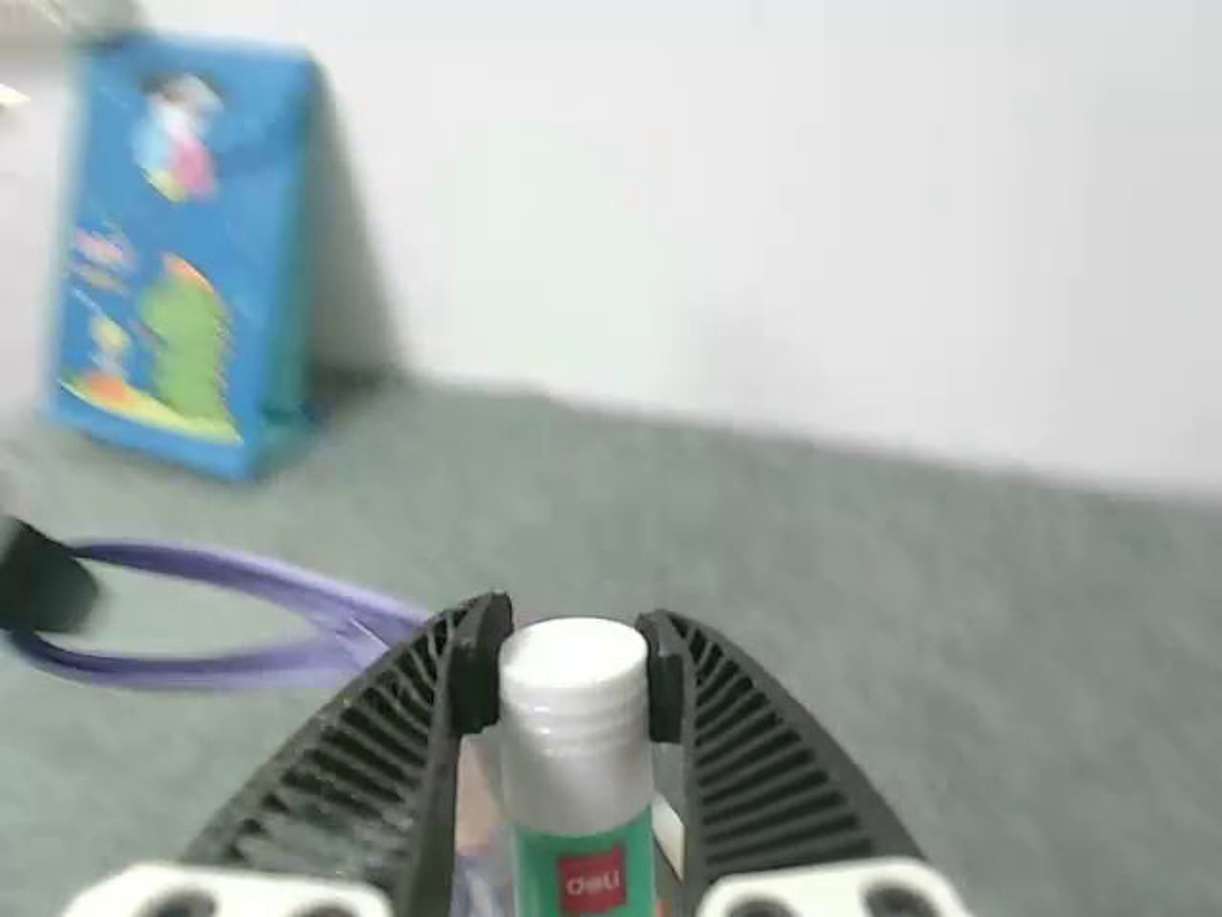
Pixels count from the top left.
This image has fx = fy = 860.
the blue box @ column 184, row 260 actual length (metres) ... 0.269
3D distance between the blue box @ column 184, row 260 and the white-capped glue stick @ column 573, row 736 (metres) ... 0.554
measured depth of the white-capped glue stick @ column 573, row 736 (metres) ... 0.113
